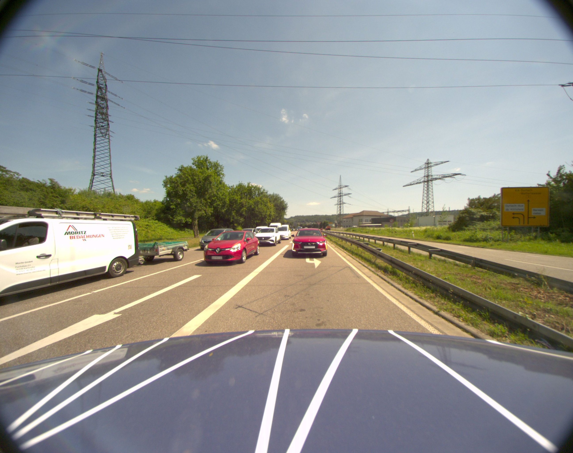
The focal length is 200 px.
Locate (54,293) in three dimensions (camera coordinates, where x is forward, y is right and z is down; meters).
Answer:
(5.54, -6.42, 1.78)

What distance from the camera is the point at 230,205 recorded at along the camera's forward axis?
39.8 metres

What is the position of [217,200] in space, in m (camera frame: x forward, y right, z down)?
(34.04, -11.85, -4.85)

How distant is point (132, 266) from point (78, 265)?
1.76 meters

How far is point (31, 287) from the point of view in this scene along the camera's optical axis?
15.1 ft

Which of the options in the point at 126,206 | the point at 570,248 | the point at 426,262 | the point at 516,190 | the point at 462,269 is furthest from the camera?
the point at 126,206

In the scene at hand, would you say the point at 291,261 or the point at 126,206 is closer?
the point at 291,261

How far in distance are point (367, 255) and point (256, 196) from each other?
36753 mm

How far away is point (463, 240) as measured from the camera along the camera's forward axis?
21.6m

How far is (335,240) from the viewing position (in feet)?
69.8

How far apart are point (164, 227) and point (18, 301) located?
90.7 feet

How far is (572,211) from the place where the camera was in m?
19.0

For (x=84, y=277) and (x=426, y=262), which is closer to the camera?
(x=84, y=277)

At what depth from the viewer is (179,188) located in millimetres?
19029

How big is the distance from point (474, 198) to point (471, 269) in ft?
123

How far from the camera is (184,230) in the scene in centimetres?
3300

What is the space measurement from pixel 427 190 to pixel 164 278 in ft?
255

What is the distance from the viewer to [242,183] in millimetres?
38899

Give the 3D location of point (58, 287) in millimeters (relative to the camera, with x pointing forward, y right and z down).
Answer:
(5110, -5820, 1487)

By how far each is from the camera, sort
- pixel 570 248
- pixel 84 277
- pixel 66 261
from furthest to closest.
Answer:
pixel 570 248, pixel 84 277, pixel 66 261

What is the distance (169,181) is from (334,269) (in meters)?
16.8

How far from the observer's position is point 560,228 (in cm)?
2057

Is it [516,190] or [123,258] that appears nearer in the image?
[123,258]
